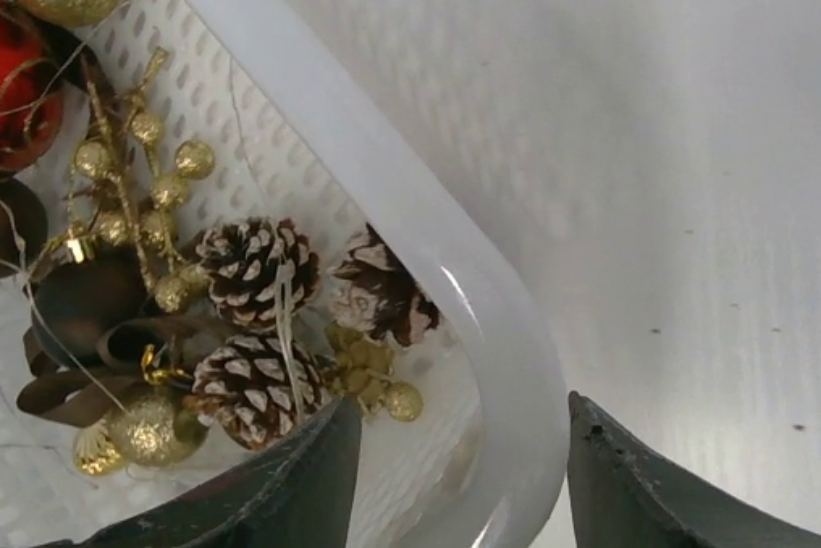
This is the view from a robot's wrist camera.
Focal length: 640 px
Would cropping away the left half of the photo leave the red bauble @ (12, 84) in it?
No.

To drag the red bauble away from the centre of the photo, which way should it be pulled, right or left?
Left.

